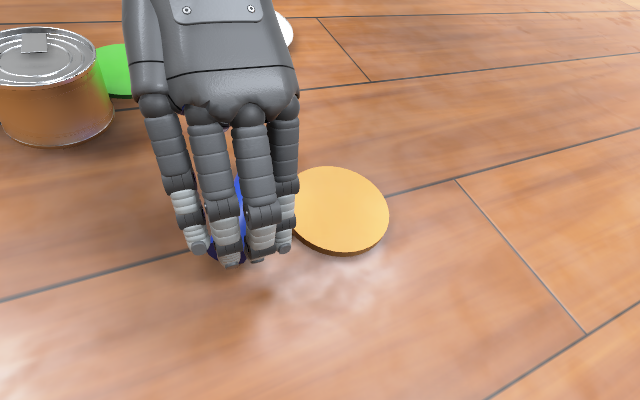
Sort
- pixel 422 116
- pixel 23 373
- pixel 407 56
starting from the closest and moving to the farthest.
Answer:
pixel 23 373
pixel 422 116
pixel 407 56

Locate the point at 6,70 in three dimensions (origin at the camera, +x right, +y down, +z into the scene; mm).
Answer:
(-190, -79, 217)

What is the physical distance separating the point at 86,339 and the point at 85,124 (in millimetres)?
146

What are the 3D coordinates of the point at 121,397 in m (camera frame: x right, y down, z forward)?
(-0.091, 0.090, 0.163)

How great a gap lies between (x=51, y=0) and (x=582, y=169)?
0.550 metres

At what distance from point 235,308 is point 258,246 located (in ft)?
0.180

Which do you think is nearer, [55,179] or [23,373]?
[23,373]

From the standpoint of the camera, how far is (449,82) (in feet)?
1.325

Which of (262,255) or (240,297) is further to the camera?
(240,297)

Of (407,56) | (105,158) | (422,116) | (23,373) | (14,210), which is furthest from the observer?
(407,56)

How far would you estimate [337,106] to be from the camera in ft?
1.099

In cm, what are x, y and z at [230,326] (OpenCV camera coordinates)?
(-4.8, 6.8, 19.1)

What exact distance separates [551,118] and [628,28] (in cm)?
46.4

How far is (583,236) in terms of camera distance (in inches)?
11.27

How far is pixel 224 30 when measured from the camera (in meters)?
0.136

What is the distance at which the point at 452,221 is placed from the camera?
0.270m

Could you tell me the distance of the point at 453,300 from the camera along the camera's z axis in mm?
227

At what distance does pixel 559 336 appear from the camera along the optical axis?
22.5 cm

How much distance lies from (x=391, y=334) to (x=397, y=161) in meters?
0.148

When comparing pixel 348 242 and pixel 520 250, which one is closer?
pixel 348 242

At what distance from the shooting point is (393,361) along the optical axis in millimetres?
196

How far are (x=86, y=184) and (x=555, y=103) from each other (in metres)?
0.479

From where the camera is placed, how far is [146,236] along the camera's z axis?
0.215m
